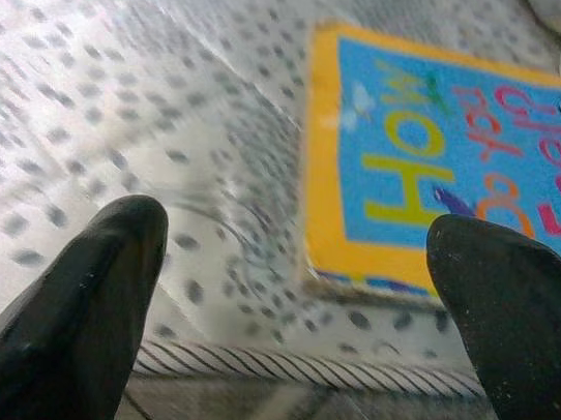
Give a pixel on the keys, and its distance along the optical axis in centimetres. No keys in view, so I can't say.
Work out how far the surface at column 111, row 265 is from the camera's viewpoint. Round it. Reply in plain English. It's about 7 cm away.
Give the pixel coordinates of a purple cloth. I can't see the purple cloth here.
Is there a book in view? yes
